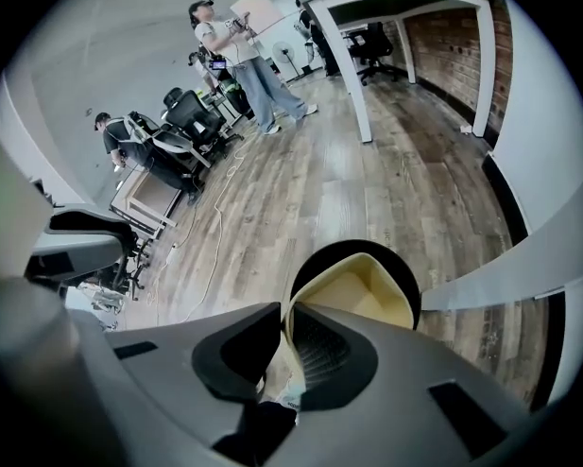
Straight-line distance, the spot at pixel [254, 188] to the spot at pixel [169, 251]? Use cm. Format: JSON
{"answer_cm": 134.0}
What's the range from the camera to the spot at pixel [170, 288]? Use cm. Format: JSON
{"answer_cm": 101.1}
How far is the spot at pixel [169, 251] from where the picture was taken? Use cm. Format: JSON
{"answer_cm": 136.3}
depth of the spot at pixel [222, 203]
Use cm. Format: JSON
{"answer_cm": 115.3}
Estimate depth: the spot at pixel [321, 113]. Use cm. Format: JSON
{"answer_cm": 112.4}
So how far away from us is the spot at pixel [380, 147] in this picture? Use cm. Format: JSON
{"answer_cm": 62.6}
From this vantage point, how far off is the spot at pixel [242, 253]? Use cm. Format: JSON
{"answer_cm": 74.9}
